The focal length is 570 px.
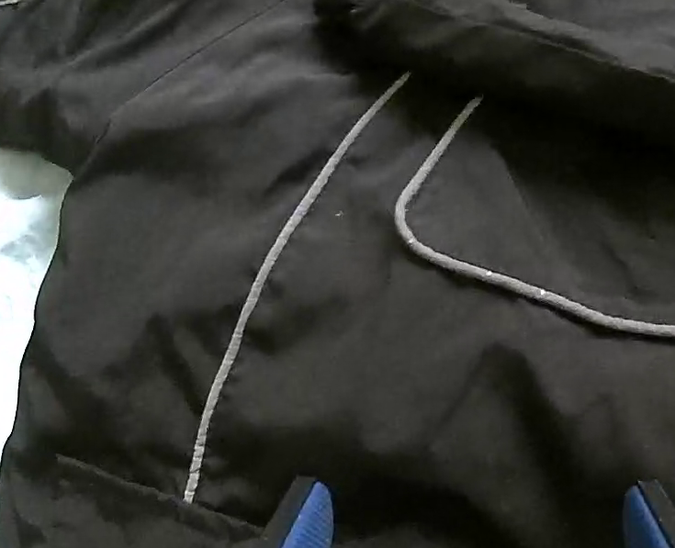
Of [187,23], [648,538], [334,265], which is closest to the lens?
[648,538]

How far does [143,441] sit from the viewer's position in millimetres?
134

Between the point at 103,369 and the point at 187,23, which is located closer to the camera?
the point at 103,369

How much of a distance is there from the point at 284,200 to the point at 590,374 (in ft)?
0.292

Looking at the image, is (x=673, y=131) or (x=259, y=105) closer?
(x=673, y=131)

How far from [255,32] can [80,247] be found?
0.293ft

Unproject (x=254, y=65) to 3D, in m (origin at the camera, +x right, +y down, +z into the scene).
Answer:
(-0.029, -0.066, 0.173)

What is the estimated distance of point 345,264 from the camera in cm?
13.6

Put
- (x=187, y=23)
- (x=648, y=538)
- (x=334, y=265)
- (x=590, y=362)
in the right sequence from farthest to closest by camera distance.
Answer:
(x=187, y=23)
(x=334, y=265)
(x=590, y=362)
(x=648, y=538)

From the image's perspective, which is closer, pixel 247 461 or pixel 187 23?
pixel 247 461

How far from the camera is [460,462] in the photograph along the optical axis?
108 mm

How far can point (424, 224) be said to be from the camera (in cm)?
13.8

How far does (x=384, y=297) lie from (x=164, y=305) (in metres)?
0.056

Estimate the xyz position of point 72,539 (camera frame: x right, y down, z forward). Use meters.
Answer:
(-0.077, 0.066, 0.130)

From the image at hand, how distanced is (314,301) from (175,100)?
0.083 m

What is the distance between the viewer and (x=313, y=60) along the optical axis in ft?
0.567

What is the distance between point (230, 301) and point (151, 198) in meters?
0.044

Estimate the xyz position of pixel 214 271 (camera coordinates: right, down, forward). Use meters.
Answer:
(-0.031, -0.001, 0.141)

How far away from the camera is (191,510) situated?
127 mm

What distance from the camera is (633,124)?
127 millimetres

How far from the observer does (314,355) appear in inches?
4.96

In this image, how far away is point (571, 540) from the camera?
9.9 centimetres

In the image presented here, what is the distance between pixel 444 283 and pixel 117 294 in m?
0.085
